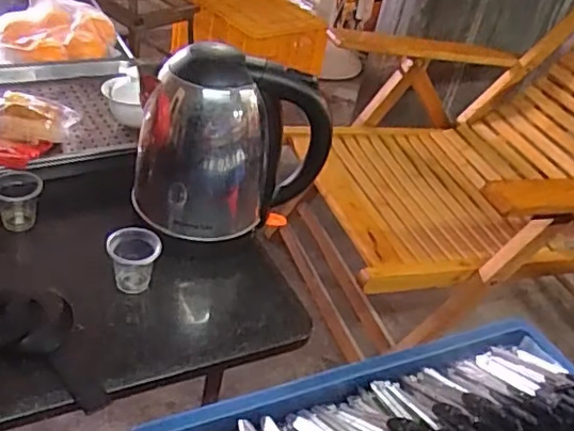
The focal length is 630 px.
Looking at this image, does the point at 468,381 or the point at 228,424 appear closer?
the point at 228,424

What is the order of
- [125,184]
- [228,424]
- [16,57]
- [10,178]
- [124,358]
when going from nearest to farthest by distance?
[228,424]
[124,358]
[10,178]
[125,184]
[16,57]

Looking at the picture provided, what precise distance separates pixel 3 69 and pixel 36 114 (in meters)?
0.184

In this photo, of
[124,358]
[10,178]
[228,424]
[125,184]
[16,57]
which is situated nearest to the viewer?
[228,424]

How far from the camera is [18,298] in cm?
56.8

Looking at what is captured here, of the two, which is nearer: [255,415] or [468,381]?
[255,415]

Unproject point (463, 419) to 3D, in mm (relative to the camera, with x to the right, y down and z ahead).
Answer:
(138, 160, 504)

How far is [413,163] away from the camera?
1.356 meters

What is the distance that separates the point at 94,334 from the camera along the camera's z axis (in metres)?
0.583

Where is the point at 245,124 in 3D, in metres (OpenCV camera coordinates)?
(-0.047, -0.102, 0.697)

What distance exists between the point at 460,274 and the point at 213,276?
517 mm

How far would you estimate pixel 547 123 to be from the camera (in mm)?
1369

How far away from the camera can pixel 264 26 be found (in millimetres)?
1897

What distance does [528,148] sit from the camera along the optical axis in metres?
1.374

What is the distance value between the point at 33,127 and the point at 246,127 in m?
0.246

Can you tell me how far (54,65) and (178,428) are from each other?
0.595m

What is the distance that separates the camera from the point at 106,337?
23.09 inches

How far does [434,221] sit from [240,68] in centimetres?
70.5

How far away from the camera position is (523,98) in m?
1.392

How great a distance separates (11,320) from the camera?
54.3cm

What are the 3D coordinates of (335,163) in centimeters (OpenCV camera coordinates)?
(9.5, -10.4, 125.1)

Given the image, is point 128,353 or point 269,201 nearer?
point 128,353

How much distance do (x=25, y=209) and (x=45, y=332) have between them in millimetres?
191
